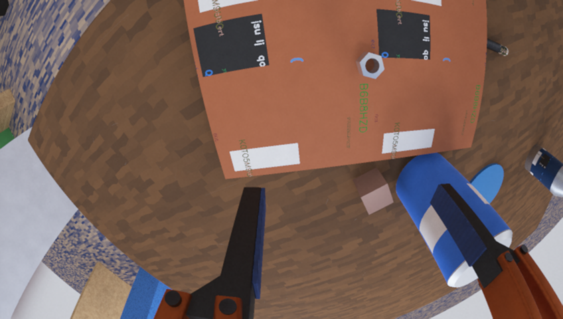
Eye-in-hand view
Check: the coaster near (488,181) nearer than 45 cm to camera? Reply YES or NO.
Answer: YES.
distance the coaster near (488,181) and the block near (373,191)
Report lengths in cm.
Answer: 21.6 cm.
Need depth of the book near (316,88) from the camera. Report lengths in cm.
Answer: 14.3 cm.
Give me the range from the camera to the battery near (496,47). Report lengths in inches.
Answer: 4.9 in.
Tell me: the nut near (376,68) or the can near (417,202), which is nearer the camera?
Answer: The nut.
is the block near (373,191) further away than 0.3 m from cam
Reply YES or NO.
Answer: NO.
